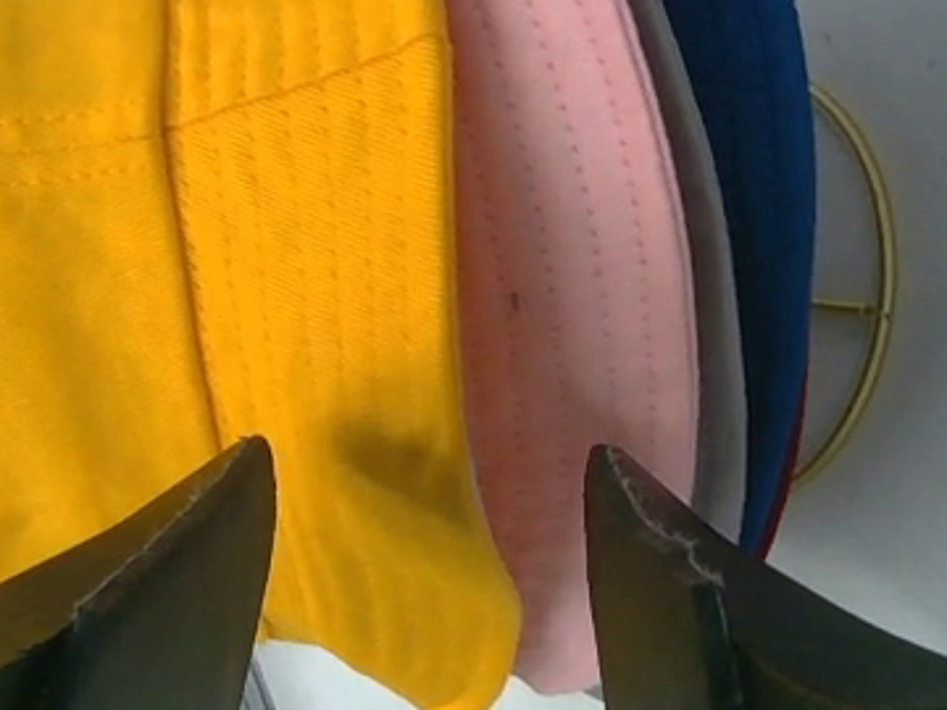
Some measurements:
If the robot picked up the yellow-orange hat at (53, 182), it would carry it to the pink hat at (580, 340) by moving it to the right in the frame.
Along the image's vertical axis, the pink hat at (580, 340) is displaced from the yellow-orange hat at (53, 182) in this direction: down.
